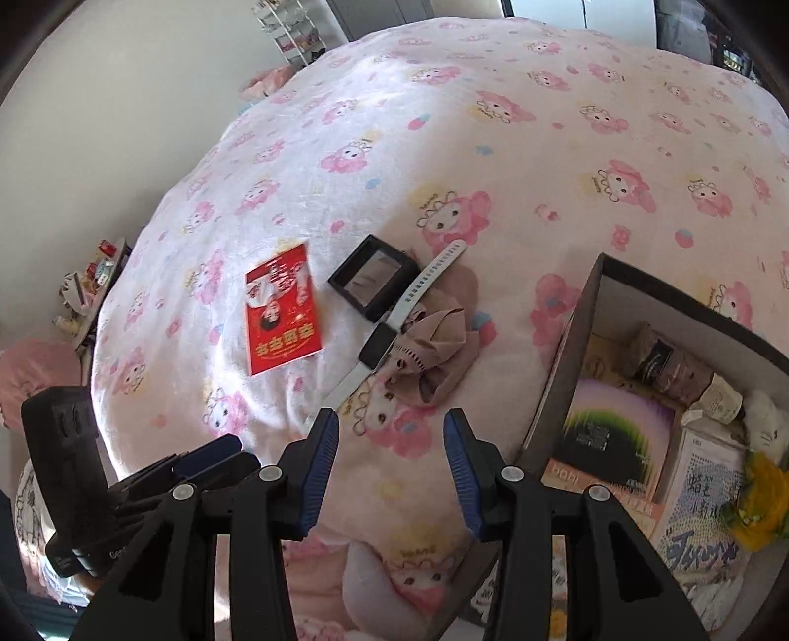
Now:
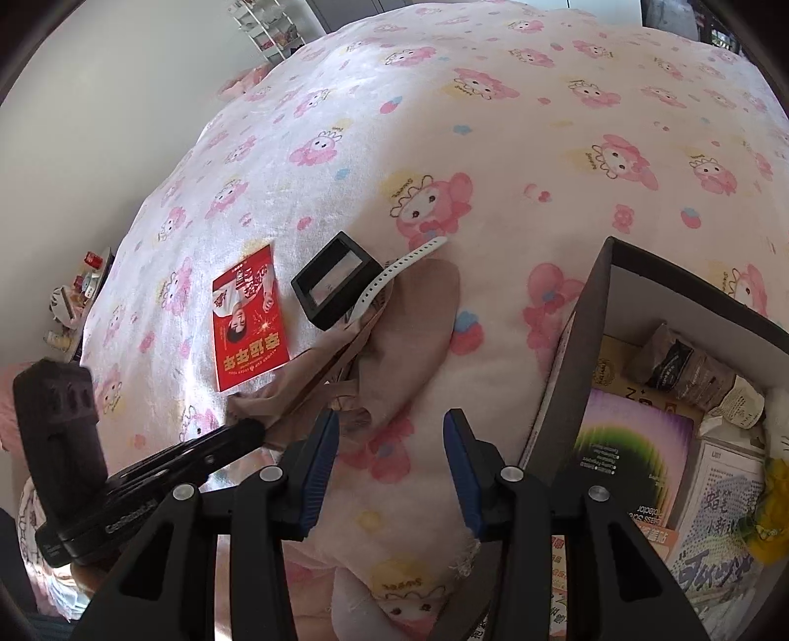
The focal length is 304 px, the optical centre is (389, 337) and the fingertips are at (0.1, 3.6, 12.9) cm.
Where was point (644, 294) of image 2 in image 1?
[631, 301]
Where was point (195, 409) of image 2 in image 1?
[223, 391]
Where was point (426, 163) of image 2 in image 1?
[450, 180]
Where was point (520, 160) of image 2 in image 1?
[534, 181]
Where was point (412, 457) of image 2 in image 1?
[434, 433]
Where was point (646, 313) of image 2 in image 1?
[632, 317]
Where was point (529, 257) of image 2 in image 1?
[537, 268]
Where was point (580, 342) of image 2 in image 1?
[574, 342]
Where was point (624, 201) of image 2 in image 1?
[622, 222]
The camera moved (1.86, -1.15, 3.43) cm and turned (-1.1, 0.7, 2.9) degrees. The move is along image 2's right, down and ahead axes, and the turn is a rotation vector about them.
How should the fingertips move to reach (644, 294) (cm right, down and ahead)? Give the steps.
Match in image 1: (631, 301)
Lens distortion: noticeable, but triangulation still works here
Without the rotation = (631, 301) rotated by (1.1, -0.7, -2.9) degrees = (623, 283)
Shift in x = 623 - 644 = -21 px
Pixels from centre = 623 - 389 = 234 px
Depth = (focal length * move right - pixels from centre * move ahead) / shift = (304 * 1.86 - 234 * 3.43) / (-21) = (565.44 - 802.62) / (-21) = -237.18 / (-21) = 11.3 cm
Right of the camera ≈ 13.0 cm
Down from the camera ≈ -2.2 cm
From the fingertips = (right, down, depth) - fingertips = (13.0, -2.2, 11.3) - (0.1, 3.6, 12.9) = (12.9, -5.8, -1.6) cm
Would closing now pinch that exact spot? no
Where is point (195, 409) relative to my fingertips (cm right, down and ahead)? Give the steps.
Match in image 1: (223, 391)
Lens distortion: too large to triangulate
Estimated depth ≈ 27.3 cm
Right of the camera ≈ -21.0 cm
Down from the camera ≈ 7.8 cm
From the fingertips = (right, down, depth) - fingertips = (-21.0, 7.8, 27.3) - (0.1, 3.6, 12.9) = (-21.1, 4.2, 14.4) cm
Would closing now pinch that exact spot? no
